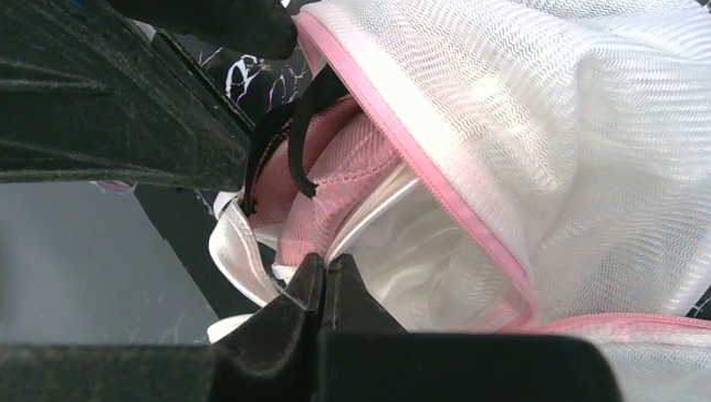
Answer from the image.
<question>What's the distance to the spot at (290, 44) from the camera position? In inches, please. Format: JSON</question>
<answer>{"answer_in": 6.6}</answer>
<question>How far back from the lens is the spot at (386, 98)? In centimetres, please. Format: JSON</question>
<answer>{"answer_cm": 12.9}</answer>
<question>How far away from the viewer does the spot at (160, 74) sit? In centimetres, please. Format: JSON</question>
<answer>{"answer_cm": 9.7}</answer>
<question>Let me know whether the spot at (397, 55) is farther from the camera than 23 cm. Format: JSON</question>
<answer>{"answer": false}</answer>
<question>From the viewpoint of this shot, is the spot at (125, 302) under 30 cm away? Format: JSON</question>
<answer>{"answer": false}</answer>
